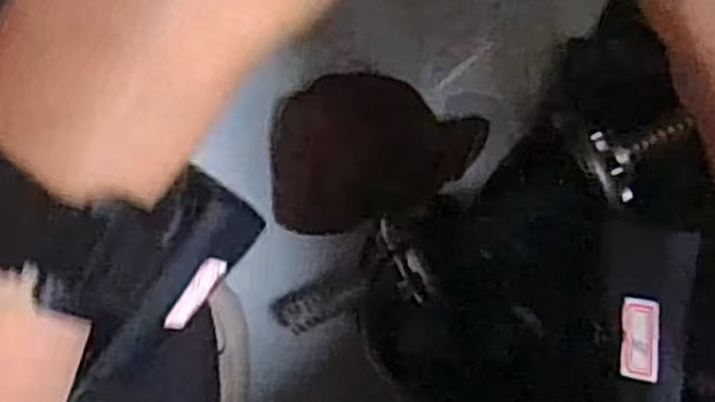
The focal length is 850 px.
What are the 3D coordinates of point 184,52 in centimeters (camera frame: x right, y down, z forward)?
(-4.5, -3.8, 21.8)

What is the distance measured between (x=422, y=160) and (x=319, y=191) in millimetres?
84

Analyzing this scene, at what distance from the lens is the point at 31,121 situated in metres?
0.203

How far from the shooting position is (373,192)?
636 millimetres

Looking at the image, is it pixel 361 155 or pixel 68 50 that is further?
pixel 361 155

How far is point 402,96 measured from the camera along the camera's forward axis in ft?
2.058

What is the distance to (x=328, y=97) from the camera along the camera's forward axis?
2.114 feet

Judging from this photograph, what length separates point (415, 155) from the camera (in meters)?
0.626

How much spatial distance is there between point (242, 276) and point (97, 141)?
463 mm

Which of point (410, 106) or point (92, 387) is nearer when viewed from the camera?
point (92, 387)

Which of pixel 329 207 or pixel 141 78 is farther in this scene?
pixel 329 207

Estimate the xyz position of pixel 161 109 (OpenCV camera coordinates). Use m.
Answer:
(-0.051, -0.024, 0.219)

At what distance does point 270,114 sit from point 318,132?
4.0cm

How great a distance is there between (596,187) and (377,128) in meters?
0.167

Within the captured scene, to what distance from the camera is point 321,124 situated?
647 millimetres

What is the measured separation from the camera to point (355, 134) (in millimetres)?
640

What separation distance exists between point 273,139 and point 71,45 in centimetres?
45.4

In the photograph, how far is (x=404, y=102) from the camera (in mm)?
627

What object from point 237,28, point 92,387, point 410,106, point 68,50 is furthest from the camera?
point 410,106

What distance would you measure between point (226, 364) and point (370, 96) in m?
0.231

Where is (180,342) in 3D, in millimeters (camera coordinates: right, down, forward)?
(-84, 67, 409)

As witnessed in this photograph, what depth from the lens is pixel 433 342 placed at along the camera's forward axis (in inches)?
23.76

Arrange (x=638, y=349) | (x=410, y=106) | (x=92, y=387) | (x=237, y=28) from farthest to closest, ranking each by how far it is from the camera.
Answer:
1. (x=410, y=106)
2. (x=92, y=387)
3. (x=638, y=349)
4. (x=237, y=28)
